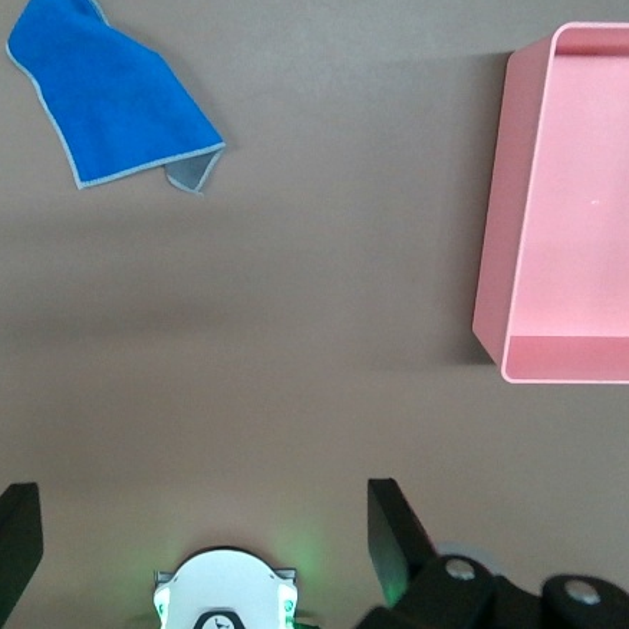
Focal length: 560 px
Question: Could a parallel gripper set to 30 cm close around the blue cloth?
Answer: Yes.

Question: In the real world, how long is the blue cloth (cm)? Use a full sentence.
Answer: Lengthwise, the blue cloth comes in at around 19.4 cm.

